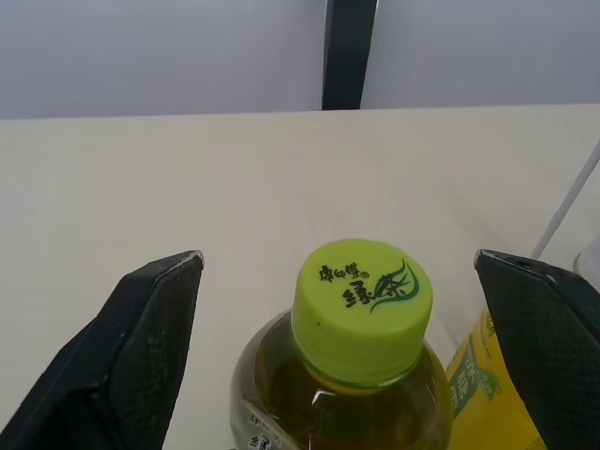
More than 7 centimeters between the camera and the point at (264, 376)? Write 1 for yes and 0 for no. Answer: 1
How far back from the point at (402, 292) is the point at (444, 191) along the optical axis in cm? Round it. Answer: roughly 31 centimeters
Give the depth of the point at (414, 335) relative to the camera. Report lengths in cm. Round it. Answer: roughly 8 centimeters
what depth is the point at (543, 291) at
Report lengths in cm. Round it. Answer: roughly 7 centimeters
